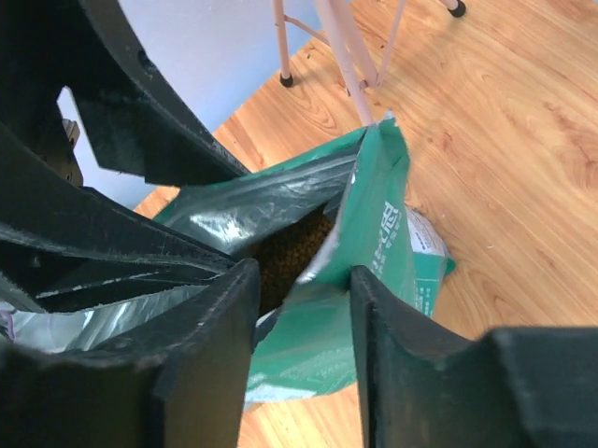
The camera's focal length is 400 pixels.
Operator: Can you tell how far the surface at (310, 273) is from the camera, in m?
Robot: 0.126 m
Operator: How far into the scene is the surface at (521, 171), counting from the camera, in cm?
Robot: 45.1 cm
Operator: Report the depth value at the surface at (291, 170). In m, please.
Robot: 0.152 m
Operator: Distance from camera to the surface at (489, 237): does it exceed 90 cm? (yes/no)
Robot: no
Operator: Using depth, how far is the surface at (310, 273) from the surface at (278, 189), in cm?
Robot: 4.1 cm
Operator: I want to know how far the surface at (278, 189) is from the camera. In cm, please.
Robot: 15.3 cm
